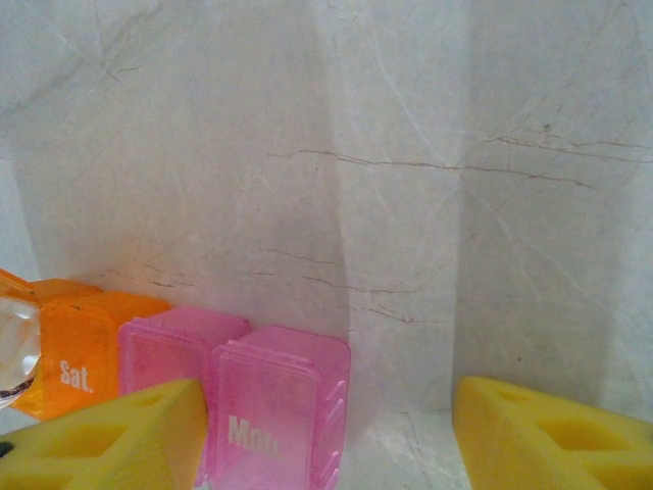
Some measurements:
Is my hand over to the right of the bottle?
yes

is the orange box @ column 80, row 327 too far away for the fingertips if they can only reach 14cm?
no

